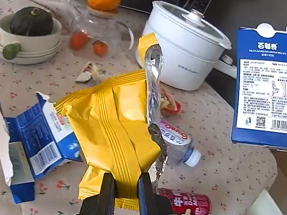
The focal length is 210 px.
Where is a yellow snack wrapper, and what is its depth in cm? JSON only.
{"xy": [115, 128], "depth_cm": 12.9}
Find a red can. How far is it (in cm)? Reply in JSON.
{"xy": [185, 203], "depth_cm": 25.5}
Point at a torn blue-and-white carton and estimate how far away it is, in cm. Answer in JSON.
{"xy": [31, 134], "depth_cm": 28.8}
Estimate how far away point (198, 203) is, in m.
0.26
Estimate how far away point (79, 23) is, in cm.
47.3
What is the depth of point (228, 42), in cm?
47.0
